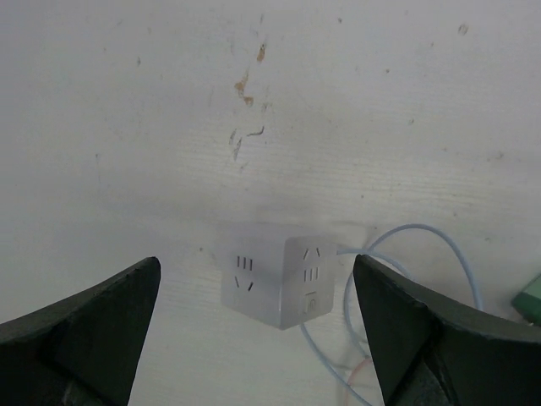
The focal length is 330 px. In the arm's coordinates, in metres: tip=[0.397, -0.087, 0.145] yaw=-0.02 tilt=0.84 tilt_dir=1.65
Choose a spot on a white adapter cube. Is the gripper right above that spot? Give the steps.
White adapter cube: at (276, 266)
Where the gripper would land: (273, 241)
Gap right in the image ≈ 0.003 m
Gap up in the image ≈ -0.017 m
Image right, in the arm's axes = (cos(yaw), sin(yaw)) = (cos(-0.02), sin(-0.02)) = (1.000, -0.020)
Image up, in the arm's axes = (-sin(yaw), cos(yaw)) = (0.020, 1.000)
Move = gap right × image right + gap up × image up = 0.003 × (1.000, -0.020) + (-0.017) × (0.020, 1.000) = (0.003, -0.017) m
Goal = tip + move = (0.397, -0.087) + (0.003, -0.017) = (0.400, -0.104) m
Length of the move = √(0.003² + (-0.017)²) = 0.017 m
Lined up (within 0.02 m)? 0.017 < 0.02, so yes
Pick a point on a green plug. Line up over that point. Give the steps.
Green plug: at (527, 302)
Where the gripper would land: (273, 241)
Gap right in the image ≈ 0.190 m
Gap up in the image ≈ -0.049 m
Image right, in the arm's axes = (cos(yaw), sin(yaw)) = (cos(-0.02), sin(-0.02)) = (1.000, -0.020)
Image up, in the arm's axes = (-sin(yaw), cos(yaw)) = (0.020, 1.000)
Move = gap right × image right + gap up × image up = 0.190 × (1.000, -0.020) + (-0.049) × (0.020, 1.000) = (0.189, -0.053) m
Goal = tip + move = (0.397, -0.087) + (0.189, -0.053) = (0.586, -0.140) m
Length of the move = √(0.189² + (-0.053)²) = 0.196 m
Lined up already (within 0.02 m)? 0.196 ≥ 0.02, so no
